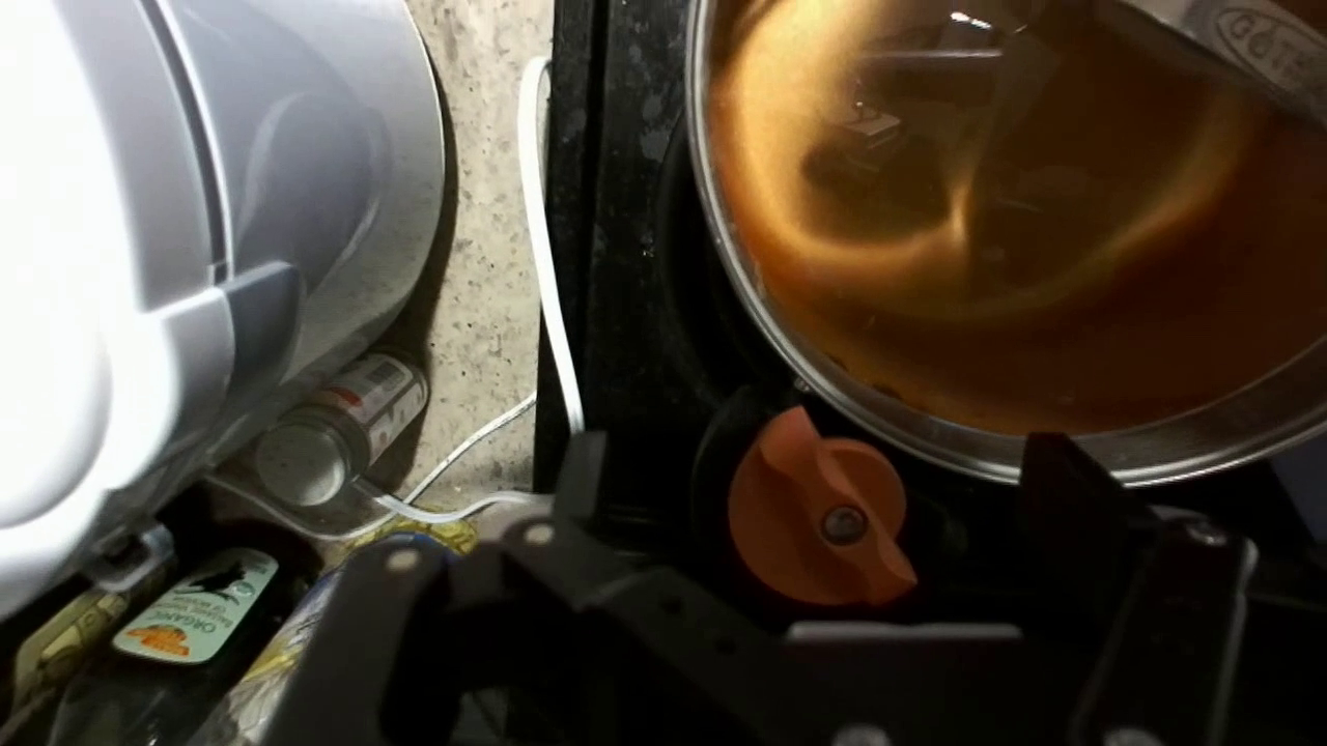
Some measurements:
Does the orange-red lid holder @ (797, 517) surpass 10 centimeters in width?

No

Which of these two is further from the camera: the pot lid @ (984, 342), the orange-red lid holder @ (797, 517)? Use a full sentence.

Comparing the orange-red lid holder @ (797, 517) and the pot lid @ (984, 342), the more distant object is the pot lid.

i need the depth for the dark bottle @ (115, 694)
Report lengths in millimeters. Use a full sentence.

Relative to the camera, the dark bottle @ (115, 694) sits at a depth of 368 millimeters.

